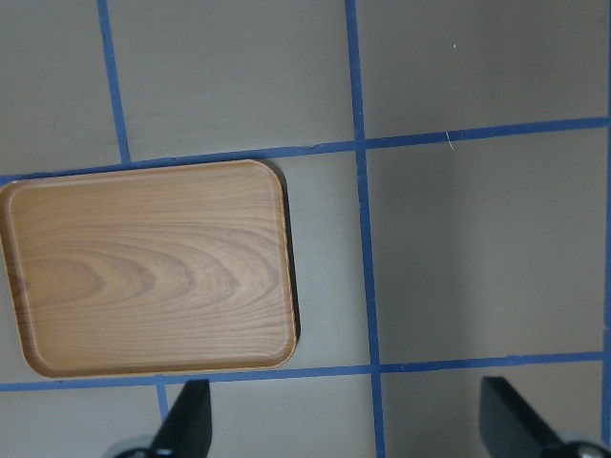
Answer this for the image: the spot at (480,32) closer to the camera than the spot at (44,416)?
Yep
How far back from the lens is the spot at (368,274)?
Approximately 46.4 centimetres
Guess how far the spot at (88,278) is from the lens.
Approximately 48.5 centimetres
